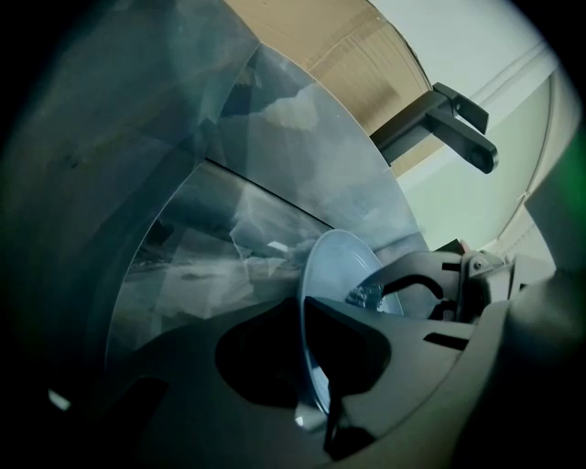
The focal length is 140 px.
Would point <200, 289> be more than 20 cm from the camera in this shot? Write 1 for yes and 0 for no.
0
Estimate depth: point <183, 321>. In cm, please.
Looks like 6.2 cm.
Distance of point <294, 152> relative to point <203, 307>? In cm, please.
I get 15.9 cm.
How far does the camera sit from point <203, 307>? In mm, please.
75 mm, roughly.
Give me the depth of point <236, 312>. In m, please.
I'd say 0.087 m.
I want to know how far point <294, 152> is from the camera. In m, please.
It's 0.135 m away.
